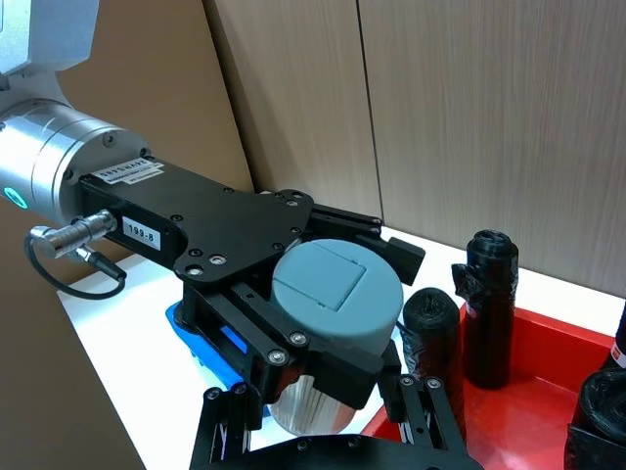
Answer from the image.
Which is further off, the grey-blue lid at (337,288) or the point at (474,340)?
the point at (474,340)
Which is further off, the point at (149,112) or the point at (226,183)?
the point at (226,183)
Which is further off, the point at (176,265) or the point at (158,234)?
the point at (158,234)
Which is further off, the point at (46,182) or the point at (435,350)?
the point at (435,350)
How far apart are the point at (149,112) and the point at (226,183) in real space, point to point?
23 centimetres
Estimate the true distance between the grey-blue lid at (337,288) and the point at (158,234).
8 centimetres
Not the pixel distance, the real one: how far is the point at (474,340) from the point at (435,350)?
13 centimetres
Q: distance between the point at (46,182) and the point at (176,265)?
8 centimetres
